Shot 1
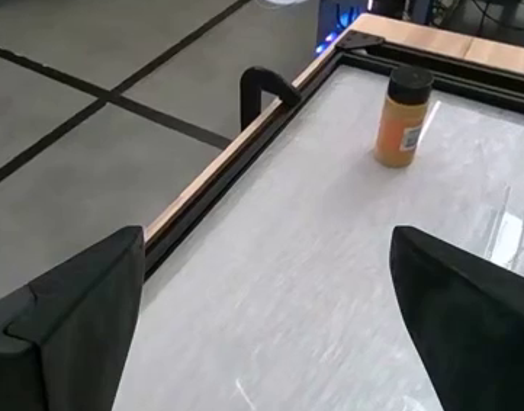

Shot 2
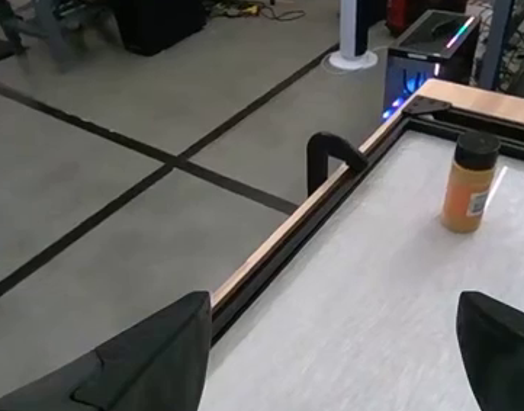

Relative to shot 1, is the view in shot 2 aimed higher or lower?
higher
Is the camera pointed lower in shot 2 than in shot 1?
no
